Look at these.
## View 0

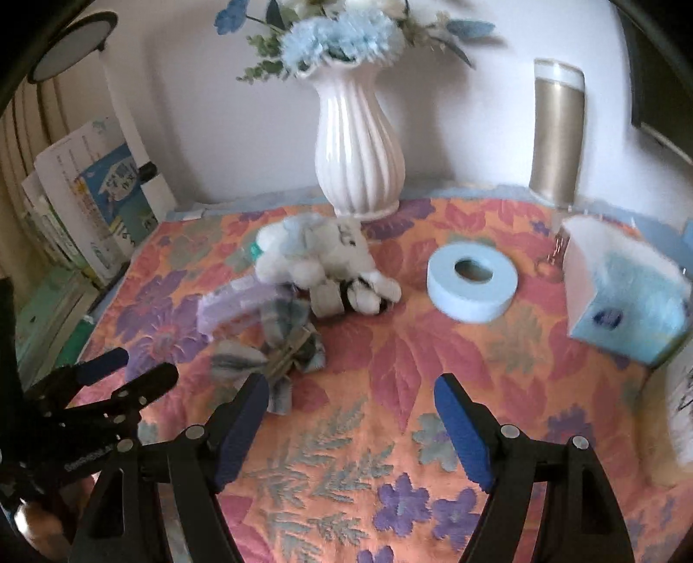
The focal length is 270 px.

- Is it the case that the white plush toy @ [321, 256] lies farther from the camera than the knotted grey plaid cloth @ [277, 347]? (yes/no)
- Yes.
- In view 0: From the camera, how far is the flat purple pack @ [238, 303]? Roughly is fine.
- 189 mm.
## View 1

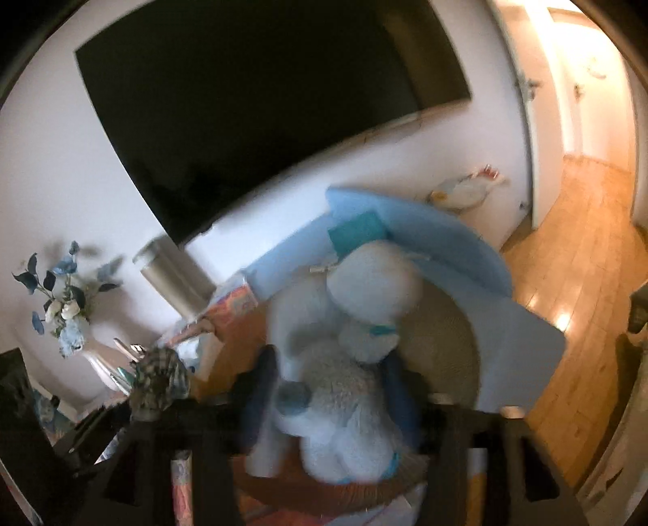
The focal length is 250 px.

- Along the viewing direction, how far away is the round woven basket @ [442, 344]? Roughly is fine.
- 208 mm.
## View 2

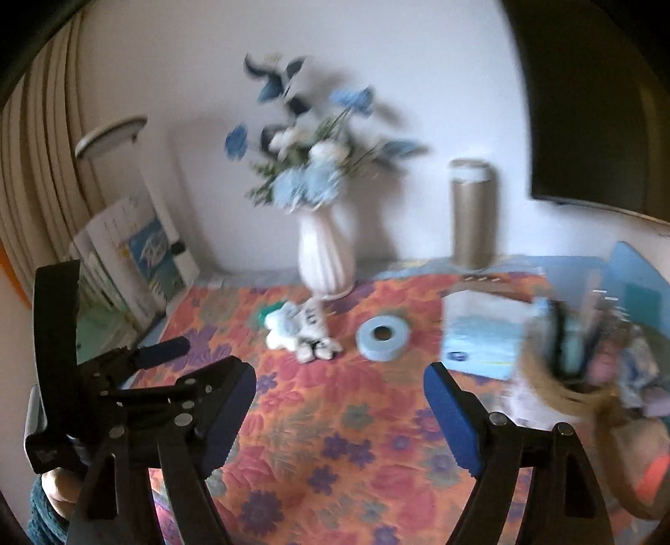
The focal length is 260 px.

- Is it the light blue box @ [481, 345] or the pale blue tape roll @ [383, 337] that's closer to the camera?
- The light blue box.
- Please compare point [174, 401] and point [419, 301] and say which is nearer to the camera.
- Point [174, 401].
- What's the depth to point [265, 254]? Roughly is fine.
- 560 mm.
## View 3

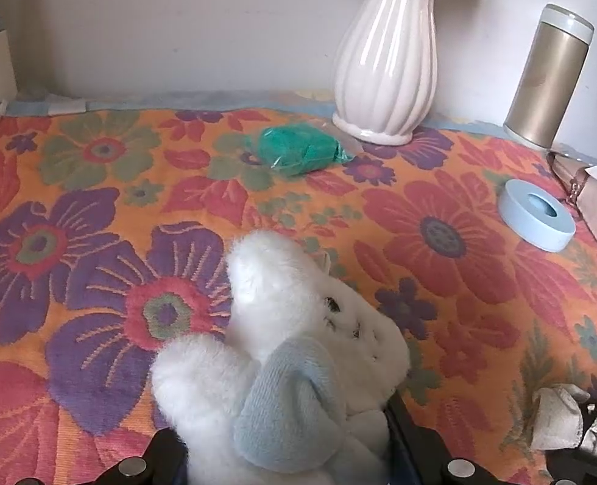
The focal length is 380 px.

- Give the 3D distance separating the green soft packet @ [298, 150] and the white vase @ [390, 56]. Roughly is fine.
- 112 mm.
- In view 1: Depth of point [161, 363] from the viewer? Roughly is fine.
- 126 mm.
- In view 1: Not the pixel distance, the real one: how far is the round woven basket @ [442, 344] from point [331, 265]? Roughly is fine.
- 279 mm.
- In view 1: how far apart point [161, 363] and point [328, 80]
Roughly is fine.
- 544 mm.
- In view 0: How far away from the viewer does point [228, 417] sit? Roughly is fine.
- 77 mm.
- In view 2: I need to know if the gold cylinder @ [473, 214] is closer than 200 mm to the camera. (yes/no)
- No.
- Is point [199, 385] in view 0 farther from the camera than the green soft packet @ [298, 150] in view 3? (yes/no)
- No.
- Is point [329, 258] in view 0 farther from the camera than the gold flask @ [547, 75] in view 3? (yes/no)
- No.
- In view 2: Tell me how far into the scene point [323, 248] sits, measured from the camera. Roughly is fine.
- 386 mm.
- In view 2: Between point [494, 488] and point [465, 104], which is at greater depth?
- Point [465, 104].
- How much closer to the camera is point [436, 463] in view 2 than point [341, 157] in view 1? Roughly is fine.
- 375 mm.
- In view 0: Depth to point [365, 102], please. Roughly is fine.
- 188 mm.
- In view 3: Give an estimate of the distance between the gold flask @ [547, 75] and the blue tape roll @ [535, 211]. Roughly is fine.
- 262 mm.
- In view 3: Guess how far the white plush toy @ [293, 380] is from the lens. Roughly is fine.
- 80 mm.
